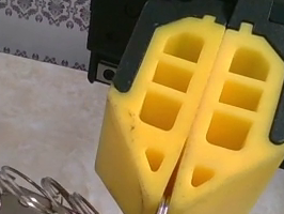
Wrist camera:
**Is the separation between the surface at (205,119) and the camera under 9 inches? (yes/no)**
yes

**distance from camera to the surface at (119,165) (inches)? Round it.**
5

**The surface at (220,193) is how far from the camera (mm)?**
112

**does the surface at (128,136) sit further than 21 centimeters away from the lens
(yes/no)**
no

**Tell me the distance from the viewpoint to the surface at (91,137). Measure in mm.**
579

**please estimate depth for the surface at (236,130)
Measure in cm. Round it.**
12

